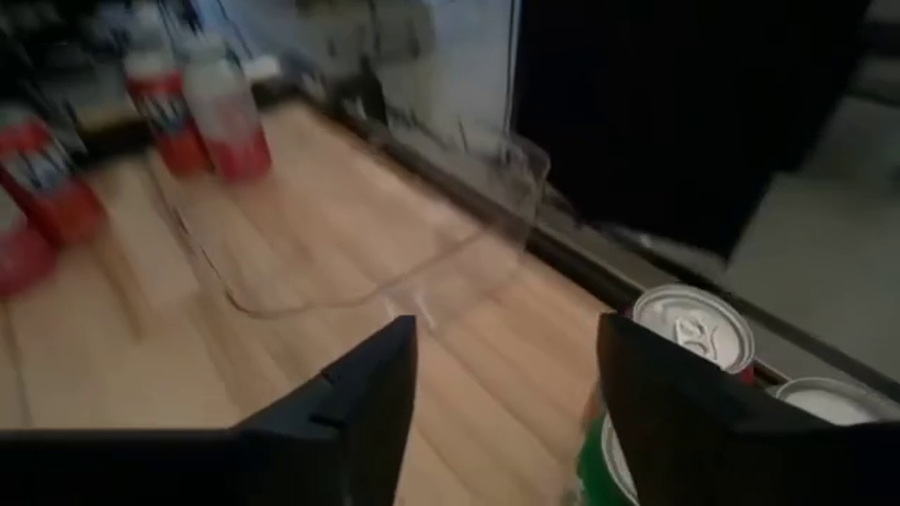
Would taping a card over the left half of the image leave the silver can at (677,309) mostly uncovered?
Answer: yes
Suppose the silver can at (677,309) gets nudged to the right in the picture; would it end up more centred?
Answer: no
To reach the green can at (598,464) from the image centre, should the gripper move towards or away from the image's left edge?
Answer: away from
Would turning the camera to the right make the green can at (598,464) drift toward the edge of the frame?
Answer: no
